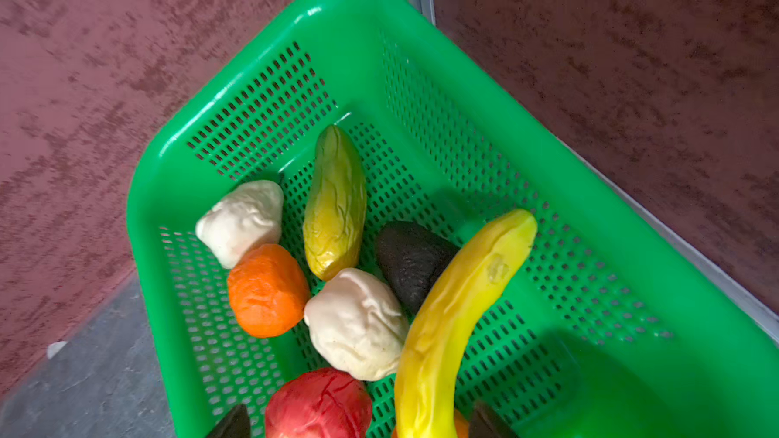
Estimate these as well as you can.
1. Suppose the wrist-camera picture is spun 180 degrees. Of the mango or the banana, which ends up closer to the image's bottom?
the mango
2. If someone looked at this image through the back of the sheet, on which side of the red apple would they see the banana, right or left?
left
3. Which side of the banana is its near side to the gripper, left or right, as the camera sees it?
left
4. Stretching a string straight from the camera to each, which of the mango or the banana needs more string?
the mango
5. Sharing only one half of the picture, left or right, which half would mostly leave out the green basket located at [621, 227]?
left
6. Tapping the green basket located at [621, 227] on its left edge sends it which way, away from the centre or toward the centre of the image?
away from the centre
